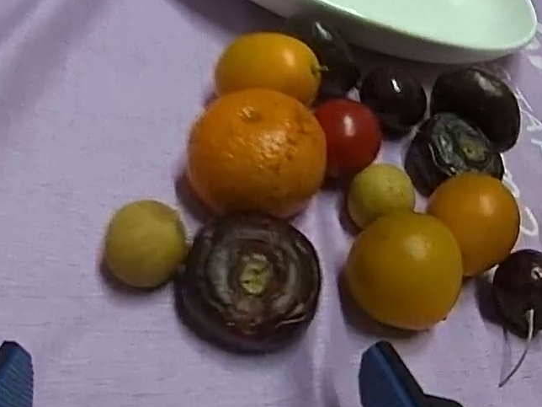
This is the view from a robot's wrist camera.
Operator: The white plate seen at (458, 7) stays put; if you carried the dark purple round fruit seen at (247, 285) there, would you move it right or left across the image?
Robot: Right
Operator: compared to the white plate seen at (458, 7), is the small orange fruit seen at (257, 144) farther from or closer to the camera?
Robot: Closer
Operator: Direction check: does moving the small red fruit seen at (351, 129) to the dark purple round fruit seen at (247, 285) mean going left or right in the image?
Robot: Left
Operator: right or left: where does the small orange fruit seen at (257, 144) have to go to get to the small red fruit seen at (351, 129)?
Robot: Right
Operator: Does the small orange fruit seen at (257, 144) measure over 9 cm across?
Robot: No
